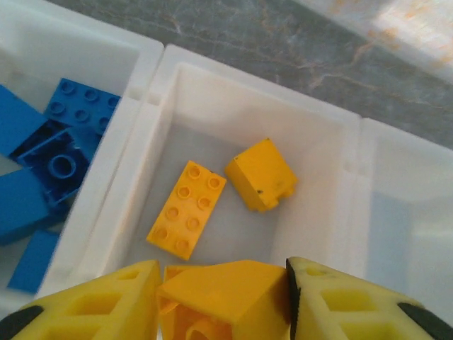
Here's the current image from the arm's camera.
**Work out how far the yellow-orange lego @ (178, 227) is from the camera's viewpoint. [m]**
0.187 m

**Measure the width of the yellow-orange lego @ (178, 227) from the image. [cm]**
3.1 cm

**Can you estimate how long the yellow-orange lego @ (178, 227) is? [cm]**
6.2 cm

